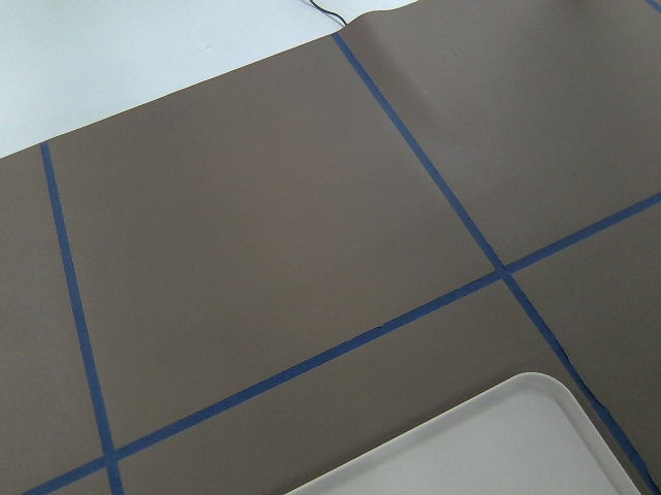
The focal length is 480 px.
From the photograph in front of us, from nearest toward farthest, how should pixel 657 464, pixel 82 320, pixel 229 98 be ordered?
pixel 657 464 → pixel 82 320 → pixel 229 98

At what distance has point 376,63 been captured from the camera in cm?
61.6

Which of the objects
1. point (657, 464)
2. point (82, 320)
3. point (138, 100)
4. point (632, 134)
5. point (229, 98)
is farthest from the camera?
point (138, 100)

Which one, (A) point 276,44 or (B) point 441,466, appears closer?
(B) point 441,466

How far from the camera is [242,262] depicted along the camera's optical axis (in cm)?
49.9

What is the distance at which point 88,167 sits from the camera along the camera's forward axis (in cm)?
57.2

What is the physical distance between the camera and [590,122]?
0.549 metres

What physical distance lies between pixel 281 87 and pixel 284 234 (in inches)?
8.46

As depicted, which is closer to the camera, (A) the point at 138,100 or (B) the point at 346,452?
(B) the point at 346,452

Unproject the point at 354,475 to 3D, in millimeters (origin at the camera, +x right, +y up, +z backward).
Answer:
(20, -187, -397)

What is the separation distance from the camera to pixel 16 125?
29.75 inches

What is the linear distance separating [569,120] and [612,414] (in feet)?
1.072

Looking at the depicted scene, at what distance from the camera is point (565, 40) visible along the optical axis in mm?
611

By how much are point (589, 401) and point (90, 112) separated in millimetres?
775

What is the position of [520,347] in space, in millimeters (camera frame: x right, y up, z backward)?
(172, -88, -438)

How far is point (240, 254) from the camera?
0.503 metres

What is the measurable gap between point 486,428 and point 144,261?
0.371 meters

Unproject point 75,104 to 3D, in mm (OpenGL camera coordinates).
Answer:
(-408, 234, -767)

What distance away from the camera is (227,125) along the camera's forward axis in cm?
58.6

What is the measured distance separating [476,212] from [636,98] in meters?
0.254

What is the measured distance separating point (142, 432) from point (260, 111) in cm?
38.1

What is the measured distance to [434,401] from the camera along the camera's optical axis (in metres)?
0.421

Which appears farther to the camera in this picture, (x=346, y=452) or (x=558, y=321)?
(x=558, y=321)
